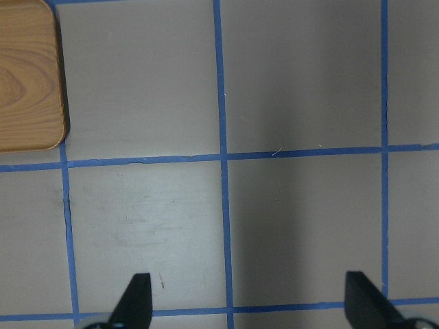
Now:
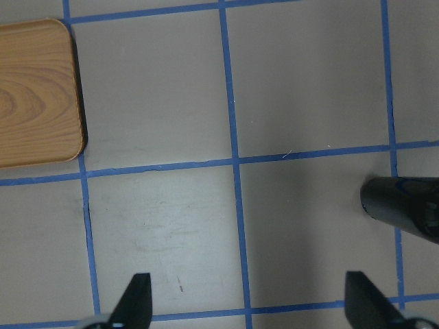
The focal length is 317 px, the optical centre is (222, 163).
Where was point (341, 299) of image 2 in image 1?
[325, 300]
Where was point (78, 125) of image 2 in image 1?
[60, 112]
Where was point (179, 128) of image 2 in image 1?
[166, 120]
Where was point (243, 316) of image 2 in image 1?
[224, 315]
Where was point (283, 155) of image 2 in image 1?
[273, 153]
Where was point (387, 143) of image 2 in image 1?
[379, 145]
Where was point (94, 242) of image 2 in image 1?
[73, 235]
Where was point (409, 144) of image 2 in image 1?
[401, 147]
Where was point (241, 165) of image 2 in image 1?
[229, 161]
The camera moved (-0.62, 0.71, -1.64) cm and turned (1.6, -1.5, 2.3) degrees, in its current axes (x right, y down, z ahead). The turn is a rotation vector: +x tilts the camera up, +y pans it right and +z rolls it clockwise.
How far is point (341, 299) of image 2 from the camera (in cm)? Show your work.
In image 1: (325, 300)
Lens distortion: small
Without the rotation = (325, 300) rotated by (-1.6, 1.5, -2.3) degrees = (341, 307)
Shift in y = 307 - 299 = 8 px, too small to triangulate
Depth ≈ 49.9 cm
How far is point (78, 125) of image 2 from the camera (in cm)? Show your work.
In image 1: (60, 112)
Lens distortion: small
Without the rotation = (60, 112) rotated by (-1.6, 1.5, -2.3) degrees = (69, 128)
Shift in x = 69 - 78 = -9 px, too small to triangulate
Depth ≈ 49.5 cm
